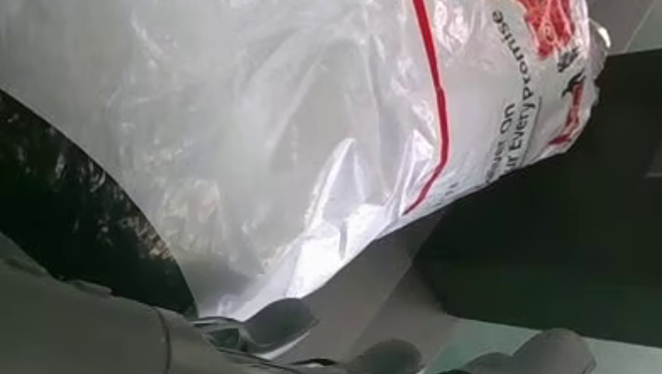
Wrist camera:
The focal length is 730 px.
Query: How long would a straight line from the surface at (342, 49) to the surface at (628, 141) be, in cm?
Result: About 15.2 cm.
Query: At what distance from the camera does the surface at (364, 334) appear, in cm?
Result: About 30.5 cm.
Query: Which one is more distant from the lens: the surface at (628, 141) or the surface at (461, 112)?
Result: The surface at (628, 141).
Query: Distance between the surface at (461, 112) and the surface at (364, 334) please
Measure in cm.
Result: About 11.3 cm.
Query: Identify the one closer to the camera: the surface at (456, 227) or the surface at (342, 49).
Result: The surface at (342, 49).
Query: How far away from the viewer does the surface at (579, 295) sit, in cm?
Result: About 26.2 cm.
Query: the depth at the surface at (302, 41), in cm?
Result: About 20.3 cm.
